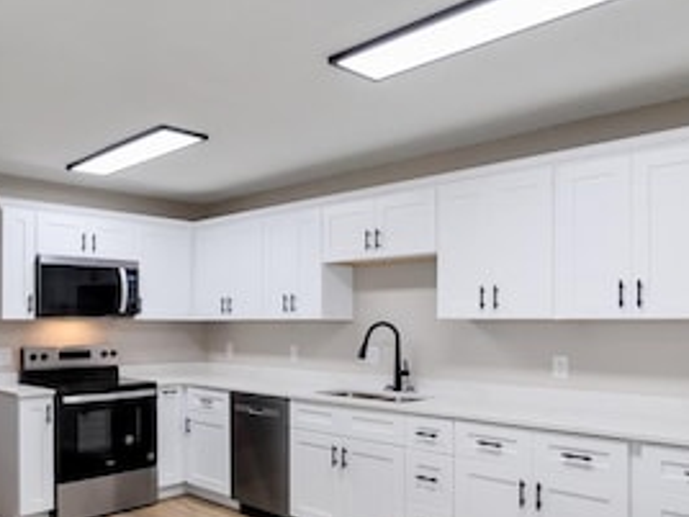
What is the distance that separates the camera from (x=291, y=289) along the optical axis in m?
4.96

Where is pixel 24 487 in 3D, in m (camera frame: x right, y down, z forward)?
(-2.12, 1.52, 4.10)

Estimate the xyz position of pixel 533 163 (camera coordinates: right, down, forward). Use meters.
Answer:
(0.99, -0.48, 3.62)

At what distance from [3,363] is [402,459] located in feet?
10.3

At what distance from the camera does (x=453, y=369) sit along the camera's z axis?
4.23m

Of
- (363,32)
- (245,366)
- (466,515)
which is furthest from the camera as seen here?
(245,366)

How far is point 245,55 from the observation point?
9.52ft

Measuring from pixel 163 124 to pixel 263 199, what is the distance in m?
2.01

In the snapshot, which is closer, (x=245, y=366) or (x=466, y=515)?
(x=466, y=515)

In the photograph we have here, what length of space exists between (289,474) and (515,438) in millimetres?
1684

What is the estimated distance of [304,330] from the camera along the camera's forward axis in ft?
17.2

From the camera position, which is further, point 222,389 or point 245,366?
point 245,366

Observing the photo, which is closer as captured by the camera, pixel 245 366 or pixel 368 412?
pixel 368 412

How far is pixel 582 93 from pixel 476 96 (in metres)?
0.51

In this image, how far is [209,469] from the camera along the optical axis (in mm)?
4812

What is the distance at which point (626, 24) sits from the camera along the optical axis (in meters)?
2.66

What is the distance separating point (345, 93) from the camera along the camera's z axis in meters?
3.40

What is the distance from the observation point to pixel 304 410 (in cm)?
424

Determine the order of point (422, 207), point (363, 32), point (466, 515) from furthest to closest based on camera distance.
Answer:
1. point (422, 207)
2. point (466, 515)
3. point (363, 32)

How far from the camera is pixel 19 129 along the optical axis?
12.6 ft

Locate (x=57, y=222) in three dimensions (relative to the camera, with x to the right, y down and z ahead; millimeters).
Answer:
(-2143, -245, 4821)

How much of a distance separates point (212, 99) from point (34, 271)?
2.17m

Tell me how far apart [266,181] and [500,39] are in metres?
2.93
